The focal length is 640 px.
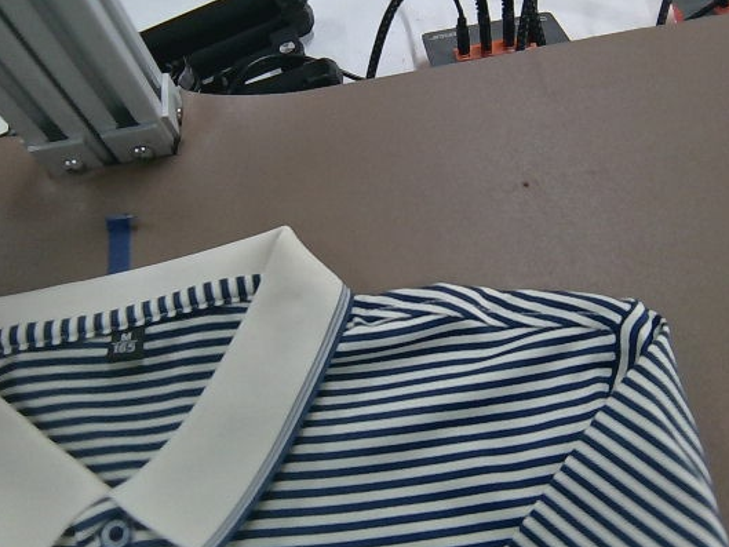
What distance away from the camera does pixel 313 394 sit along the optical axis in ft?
0.796

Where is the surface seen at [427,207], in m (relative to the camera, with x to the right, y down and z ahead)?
(0.028, -0.030, 0.284)

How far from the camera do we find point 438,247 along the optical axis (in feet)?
0.903

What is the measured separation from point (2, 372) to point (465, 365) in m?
0.187

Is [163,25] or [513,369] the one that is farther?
[163,25]

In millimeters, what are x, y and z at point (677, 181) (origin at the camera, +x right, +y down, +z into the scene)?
(138, -41, 274)

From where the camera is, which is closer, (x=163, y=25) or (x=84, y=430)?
(x=84, y=430)

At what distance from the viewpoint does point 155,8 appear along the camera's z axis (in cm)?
51.6

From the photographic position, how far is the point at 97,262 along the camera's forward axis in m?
0.293

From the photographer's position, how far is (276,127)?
1.024 feet

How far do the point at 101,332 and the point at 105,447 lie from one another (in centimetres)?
4.6

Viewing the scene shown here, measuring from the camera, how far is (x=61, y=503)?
0.787 ft

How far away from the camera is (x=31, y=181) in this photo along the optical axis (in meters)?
0.313

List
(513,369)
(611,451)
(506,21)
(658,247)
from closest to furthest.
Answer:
(611,451) → (513,369) → (658,247) → (506,21)

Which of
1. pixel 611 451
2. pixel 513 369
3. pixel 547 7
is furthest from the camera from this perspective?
pixel 547 7

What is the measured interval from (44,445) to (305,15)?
13.25 inches

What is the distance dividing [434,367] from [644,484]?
0.274 ft

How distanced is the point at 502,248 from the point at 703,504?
120mm

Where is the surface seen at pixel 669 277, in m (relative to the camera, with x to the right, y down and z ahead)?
(0.125, 0.002, 0.256)

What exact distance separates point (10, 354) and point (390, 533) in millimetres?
169

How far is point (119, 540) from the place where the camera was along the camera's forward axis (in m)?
0.234

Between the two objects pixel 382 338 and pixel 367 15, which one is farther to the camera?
pixel 367 15

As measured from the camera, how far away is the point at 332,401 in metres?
0.251
